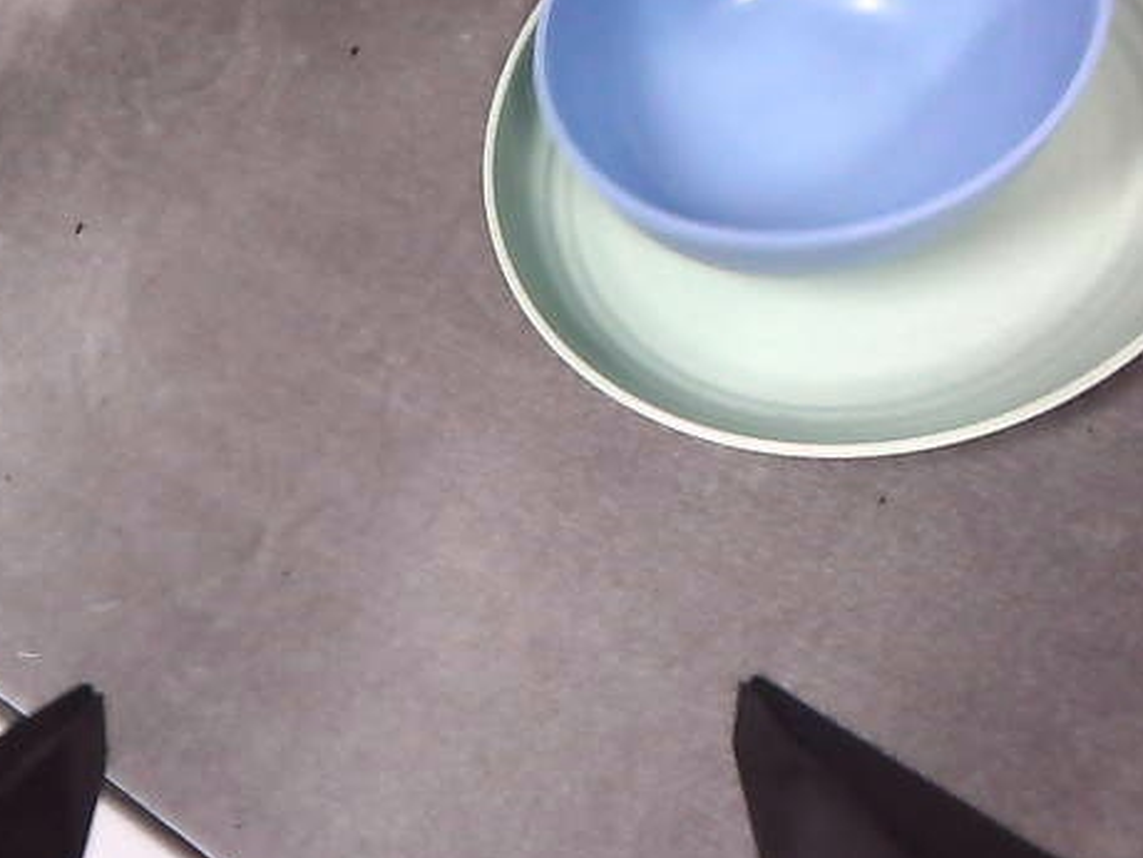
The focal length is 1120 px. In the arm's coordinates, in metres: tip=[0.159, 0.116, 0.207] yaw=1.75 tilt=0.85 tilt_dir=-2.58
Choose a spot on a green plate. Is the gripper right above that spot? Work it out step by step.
Green plate: pixel (950, 341)
Spot straight below the gripper: (700, 840)
Offset right in the image ≈ 0.076 m
Offset up in the image ≈ 0.124 m
Image right, in the arm's axes = (cos(yaw), sin(yaw)) = (cos(1.75), sin(1.75)) = (-0.178, 0.984)
Image up, in the arm's axes = (-sin(yaw), cos(yaw)) = (-0.984, -0.178)
Move = offset right × image right + offset up × image up = 0.076 × (-0.178, 0.984) + 0.124 × (-0.984, -0.178) = (-0.136, 0.053) m
Target = tip + move = (0.159, 0.116) + (-0.136, 0.053) = (0.023, 0.169) m
Distance to move = √((-0.136)² + 0.053²) = 0.146 m
Lined up (within 0.02 m)? 0.146 ≥ 0.02, so no
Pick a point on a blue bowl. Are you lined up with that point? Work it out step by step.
Blue bowl: pixel (801, 85)
Spot straight below the gripper: (700, 840)
Offset right in the image ≈ 0.049 m
Offset up in the image ≈ 0.216 m
Image right, in the arm's axes = (cos(yaw), sin(yaw)) = (cos(1.75), sin(1.75)) = (-0.178, 0.984)
Image up, in the arm's axes = (-sin(yaw), cos(yaw)) = (-0.984, -0.178)
Move = offset right × image right + offset up × image up = 0.049 × (-0.178, 0.984) + 0.216 × (-0.984, -0.178) = (-0.221, 0.010) m
Target = tip + move = (0.159, 0.116) + (-0.221, 0.010) = (-0.062, 0.126) m
Distance to move = √((-0.221)² + 0.010²) = 0.221 m
Lined up (within 0.02 m)? 0.221 ≥ 0.02, so no
